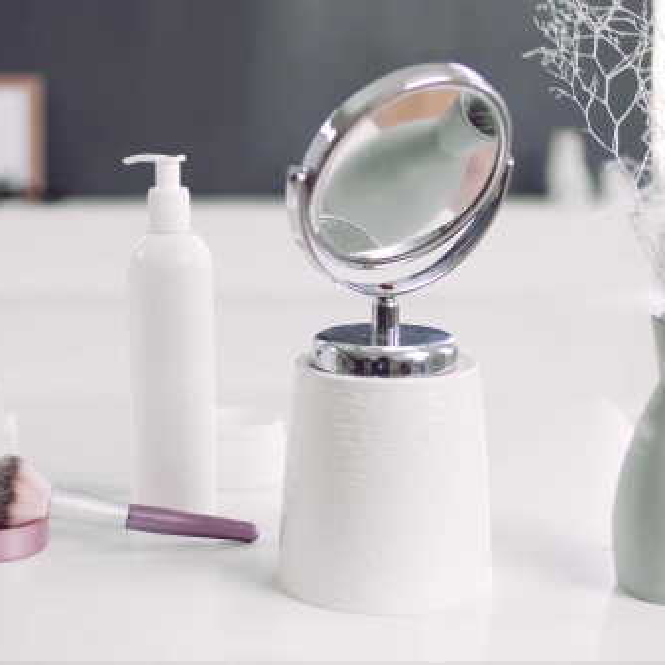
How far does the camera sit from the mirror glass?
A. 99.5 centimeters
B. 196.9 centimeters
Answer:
A
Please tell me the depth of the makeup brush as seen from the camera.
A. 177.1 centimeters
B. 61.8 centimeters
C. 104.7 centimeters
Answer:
C
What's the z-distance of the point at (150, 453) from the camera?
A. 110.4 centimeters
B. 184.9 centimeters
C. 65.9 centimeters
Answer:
A
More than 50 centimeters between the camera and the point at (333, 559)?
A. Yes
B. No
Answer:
A
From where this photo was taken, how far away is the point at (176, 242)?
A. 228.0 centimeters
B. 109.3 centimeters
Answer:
B
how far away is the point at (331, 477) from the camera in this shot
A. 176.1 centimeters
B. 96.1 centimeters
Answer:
B
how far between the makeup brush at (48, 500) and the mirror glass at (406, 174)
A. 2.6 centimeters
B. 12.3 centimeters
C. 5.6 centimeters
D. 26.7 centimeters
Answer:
D
